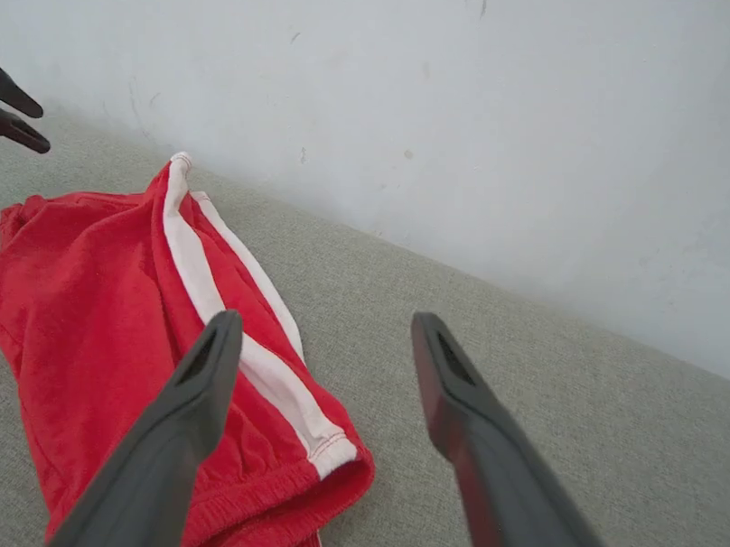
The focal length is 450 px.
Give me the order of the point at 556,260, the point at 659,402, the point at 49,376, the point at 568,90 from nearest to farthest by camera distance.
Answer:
the point at 49,376, the point at 659,402, the point at 568,90, the point at 556,260

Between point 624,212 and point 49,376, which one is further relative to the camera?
point 624,212

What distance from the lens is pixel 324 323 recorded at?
317mm

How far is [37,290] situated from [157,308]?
0.234 ft

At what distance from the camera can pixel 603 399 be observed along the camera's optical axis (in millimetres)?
338

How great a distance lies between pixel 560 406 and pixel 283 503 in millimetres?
211

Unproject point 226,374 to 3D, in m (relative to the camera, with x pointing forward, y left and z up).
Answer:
(0.089, 0.029, -0.021)

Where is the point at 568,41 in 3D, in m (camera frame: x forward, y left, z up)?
(0.379, -0.169, 0.194)

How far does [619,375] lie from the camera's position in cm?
36.6

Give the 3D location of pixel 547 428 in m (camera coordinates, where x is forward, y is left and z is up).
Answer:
(0.299, -0.117, -0.101)

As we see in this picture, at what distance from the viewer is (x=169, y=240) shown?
0.293 metres

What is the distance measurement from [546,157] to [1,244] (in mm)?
465

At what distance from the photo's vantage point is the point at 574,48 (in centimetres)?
38.0

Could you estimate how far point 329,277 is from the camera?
360 millimetres

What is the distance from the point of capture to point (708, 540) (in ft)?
0.887

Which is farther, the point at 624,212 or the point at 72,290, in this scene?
the point at 624,212

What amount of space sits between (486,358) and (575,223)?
218 mm

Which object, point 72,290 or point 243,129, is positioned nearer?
point 72,290

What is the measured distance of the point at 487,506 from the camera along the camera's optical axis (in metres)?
0.065

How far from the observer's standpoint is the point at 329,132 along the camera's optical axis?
1.662 feet

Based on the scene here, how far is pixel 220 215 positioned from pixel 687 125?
0.405 meters

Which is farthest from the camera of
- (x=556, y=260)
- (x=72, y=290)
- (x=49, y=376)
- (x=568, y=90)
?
(x=556, y=260)

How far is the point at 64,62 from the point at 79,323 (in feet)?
1.778
